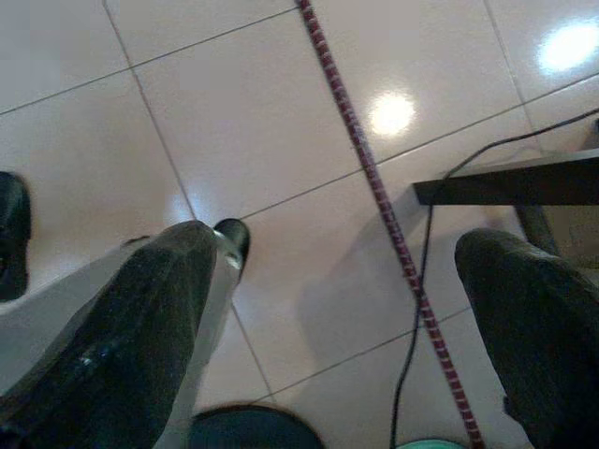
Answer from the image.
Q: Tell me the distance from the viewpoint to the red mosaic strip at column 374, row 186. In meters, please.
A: 0.636 meters
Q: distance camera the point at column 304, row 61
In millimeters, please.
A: 609 millimeters
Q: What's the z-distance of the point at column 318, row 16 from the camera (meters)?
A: 0.612 meters
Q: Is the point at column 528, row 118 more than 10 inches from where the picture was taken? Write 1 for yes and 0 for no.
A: 1
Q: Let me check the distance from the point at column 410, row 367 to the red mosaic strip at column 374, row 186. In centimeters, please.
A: 32.1 centimeters
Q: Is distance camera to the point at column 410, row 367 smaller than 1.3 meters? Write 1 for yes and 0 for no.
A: 1
